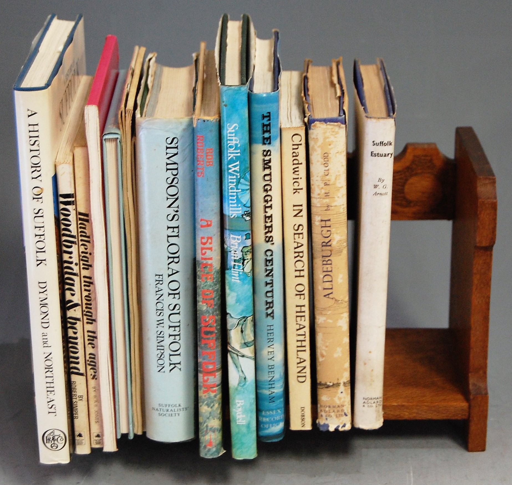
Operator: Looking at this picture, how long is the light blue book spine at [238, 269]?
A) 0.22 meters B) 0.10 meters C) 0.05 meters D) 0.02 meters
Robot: A
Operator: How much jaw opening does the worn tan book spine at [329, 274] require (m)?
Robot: 0.02 meters
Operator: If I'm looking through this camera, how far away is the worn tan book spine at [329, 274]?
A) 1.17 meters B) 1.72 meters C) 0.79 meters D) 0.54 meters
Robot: C
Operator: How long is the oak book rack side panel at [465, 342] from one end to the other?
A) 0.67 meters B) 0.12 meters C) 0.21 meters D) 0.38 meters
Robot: C
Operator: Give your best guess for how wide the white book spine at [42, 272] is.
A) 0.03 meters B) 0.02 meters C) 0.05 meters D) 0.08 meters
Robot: B
